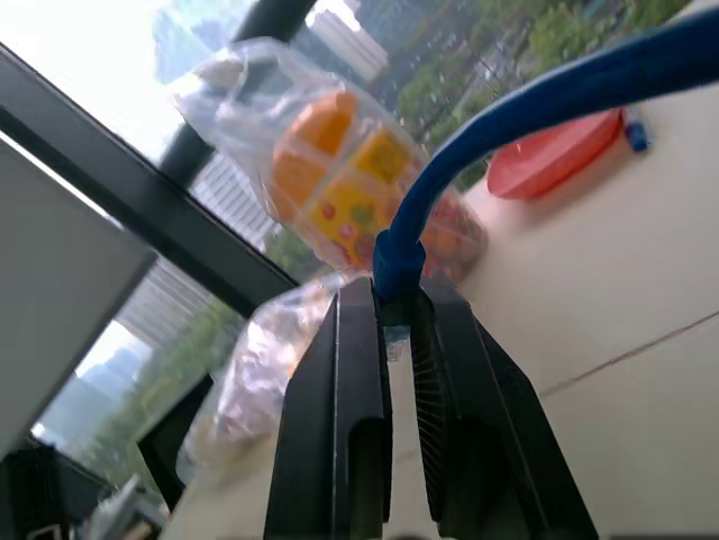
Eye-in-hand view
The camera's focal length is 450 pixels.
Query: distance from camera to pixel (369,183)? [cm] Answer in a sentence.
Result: From the viewpoint of this photo, pixel (369,183) is 38.3 centimetres away.
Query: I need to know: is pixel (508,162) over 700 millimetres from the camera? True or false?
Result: false
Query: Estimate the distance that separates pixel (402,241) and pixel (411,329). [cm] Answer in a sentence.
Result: The distance of pixel (402,241) from pixel (411,329) is about 2.1 centimetres.
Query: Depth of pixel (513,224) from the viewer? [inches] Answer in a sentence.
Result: In camera coordinates, pixel (513,224) has a depth of 15.8 inches.
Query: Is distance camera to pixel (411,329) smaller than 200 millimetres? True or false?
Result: true
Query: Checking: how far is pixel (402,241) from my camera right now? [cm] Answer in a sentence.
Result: In this image, the depth of pixel (402,241) is roughly 7.8 centimetres.
